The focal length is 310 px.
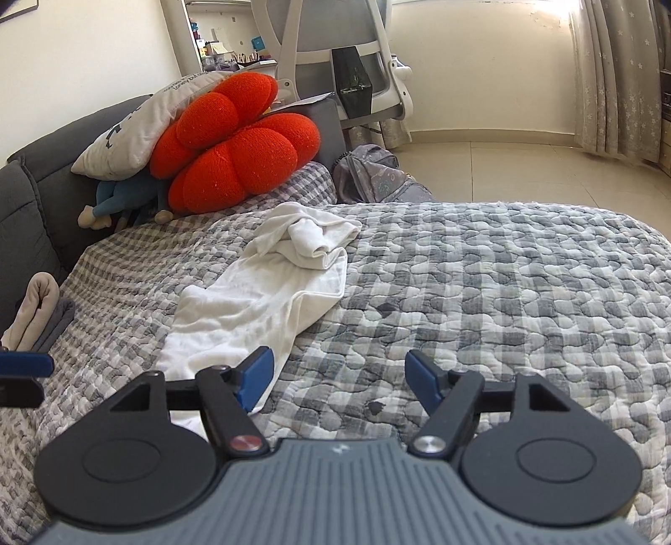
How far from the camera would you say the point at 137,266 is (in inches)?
19.32

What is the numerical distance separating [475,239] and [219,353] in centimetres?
25.9

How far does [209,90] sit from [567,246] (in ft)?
2.579

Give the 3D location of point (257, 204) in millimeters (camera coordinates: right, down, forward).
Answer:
(-155, -141, 573)

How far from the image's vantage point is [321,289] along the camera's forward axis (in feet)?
0.928

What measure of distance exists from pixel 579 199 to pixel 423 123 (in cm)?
126.7

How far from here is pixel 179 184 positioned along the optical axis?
1.864ft

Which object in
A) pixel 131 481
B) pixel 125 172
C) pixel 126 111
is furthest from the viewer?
pixel 126 111

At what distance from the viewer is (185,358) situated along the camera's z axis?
0.774 feet

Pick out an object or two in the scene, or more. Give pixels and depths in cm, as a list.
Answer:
- big red flower-shaped cushion [235,147]: 52.6 cm
- blue soft toy [113,201]: 59.7 cm
- grey backpack [369,172]: 75.8 cm
- white office chair [347,54]: 83.6 cm

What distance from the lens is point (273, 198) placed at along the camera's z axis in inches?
23.46

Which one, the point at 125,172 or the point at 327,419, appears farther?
the point at 125,172

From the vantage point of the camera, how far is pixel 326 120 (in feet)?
2.572

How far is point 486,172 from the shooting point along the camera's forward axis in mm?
1431

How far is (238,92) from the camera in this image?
52.9 cm

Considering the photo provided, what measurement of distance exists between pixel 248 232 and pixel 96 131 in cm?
79.6

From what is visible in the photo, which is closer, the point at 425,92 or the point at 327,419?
the point at 327,419

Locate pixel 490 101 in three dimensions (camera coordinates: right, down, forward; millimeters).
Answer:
(1024, -1183, 1663)
